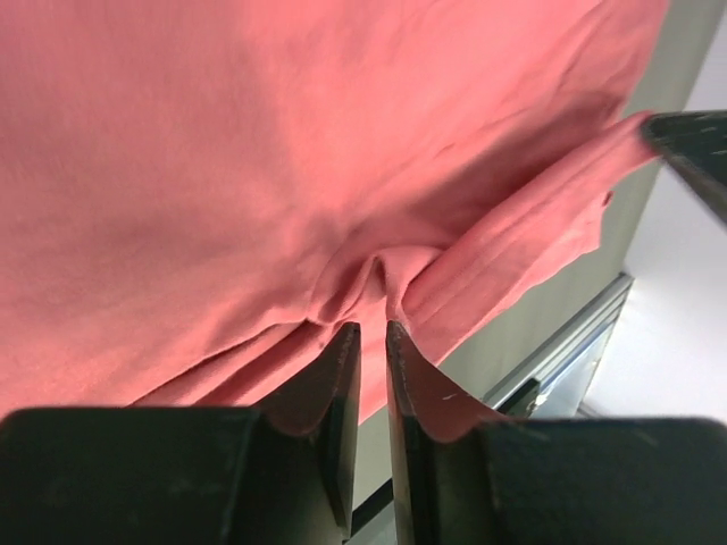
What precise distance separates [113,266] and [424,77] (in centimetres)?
11.6

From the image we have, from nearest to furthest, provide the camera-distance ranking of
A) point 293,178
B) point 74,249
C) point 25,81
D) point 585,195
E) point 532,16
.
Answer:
point 25,81 → point 74,249 → point 293,178 → point 532,16 → point 585,195

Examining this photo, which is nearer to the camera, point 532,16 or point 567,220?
point 532,16

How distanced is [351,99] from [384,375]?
0.16 meters

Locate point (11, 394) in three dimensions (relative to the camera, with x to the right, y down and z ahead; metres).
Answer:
(-0.098, 0.033, 0.120)

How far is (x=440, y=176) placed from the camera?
19.4 cm

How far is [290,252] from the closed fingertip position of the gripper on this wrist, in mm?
40

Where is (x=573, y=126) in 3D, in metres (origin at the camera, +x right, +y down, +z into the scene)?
(0.109, -0.078, 0.235)

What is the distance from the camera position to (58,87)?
3.69 inches

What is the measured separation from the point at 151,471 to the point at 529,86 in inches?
8.42

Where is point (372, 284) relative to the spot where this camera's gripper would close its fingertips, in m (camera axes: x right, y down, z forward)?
(0.000, -0.014, 0.043)

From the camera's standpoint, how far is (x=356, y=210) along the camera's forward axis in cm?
17.0

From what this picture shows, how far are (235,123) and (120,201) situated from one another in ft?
0.12

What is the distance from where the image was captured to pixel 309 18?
120mm

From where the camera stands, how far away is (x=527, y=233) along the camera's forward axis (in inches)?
8.79

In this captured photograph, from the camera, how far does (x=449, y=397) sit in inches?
3.35

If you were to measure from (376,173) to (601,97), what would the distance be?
0.15 metres

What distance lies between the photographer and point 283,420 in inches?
2.82

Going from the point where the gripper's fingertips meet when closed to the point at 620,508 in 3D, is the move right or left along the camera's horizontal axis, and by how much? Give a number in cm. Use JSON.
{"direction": "right", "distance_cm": 1.6}

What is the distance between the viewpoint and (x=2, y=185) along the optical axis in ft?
0.32

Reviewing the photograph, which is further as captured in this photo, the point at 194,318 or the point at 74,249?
the point at 194,318

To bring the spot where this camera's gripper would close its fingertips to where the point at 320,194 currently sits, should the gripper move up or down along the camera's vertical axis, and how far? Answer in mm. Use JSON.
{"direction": "up", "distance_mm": 46}

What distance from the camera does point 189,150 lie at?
117 millimetres

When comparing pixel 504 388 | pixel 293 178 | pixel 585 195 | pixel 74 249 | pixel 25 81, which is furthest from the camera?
pixel 504 388

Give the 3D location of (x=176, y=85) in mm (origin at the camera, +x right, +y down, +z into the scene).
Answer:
(-47, -46, 108)

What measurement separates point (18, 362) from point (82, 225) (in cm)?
4.2

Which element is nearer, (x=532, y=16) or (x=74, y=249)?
(x=74, y=249)
